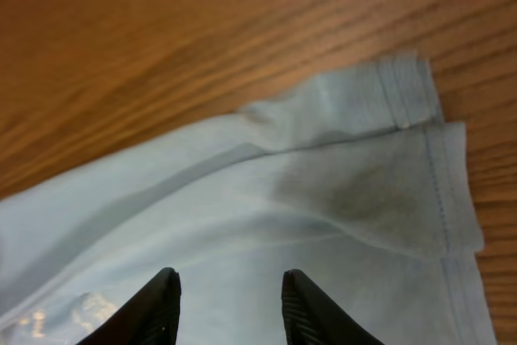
the cloth at pixel (310,183) horizontal side vs hand: right
axial distance tip to the cloth at pixel (310,183): 87 millimeters
